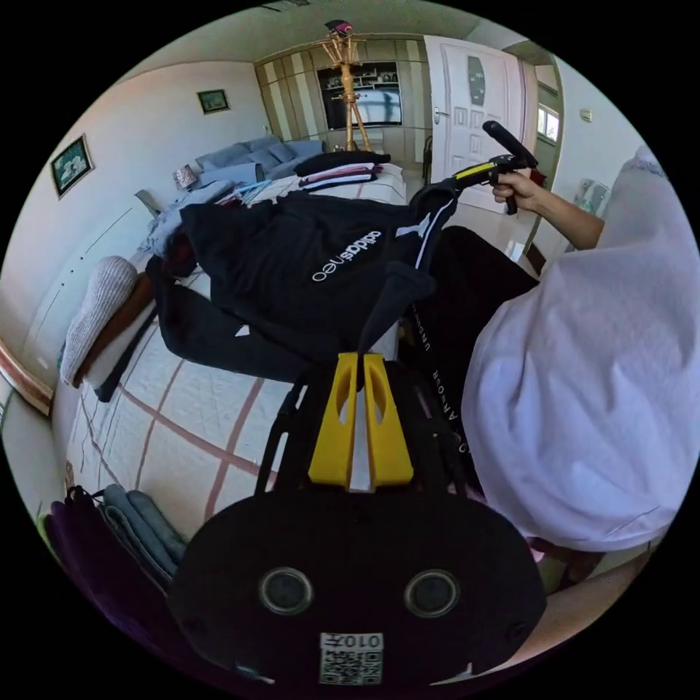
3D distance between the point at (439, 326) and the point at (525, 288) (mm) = 231
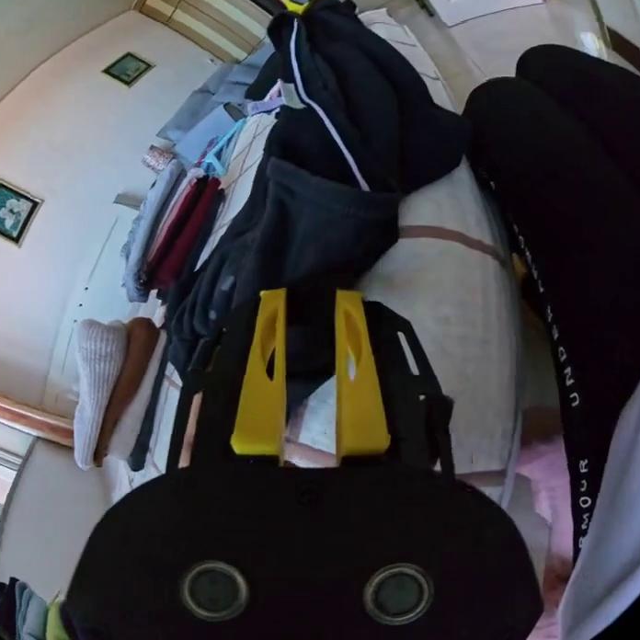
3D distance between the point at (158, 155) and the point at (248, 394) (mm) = 2742
